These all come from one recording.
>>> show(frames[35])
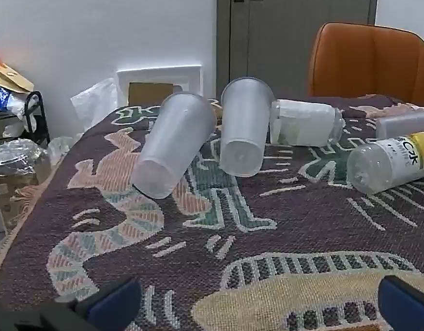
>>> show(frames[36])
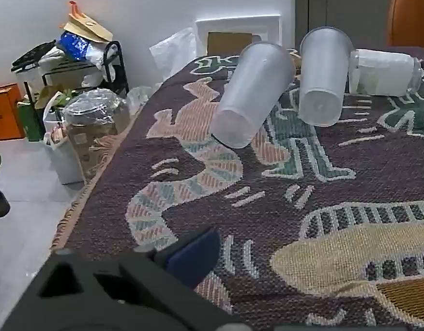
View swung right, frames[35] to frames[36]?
No.

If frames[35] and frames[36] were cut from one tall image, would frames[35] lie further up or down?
Up.

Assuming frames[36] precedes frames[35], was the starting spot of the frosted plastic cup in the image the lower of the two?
No.

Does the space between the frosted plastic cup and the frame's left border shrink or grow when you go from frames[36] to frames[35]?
Shrink.

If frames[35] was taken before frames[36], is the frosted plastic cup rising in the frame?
Yes.

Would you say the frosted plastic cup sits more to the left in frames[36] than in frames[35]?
No.

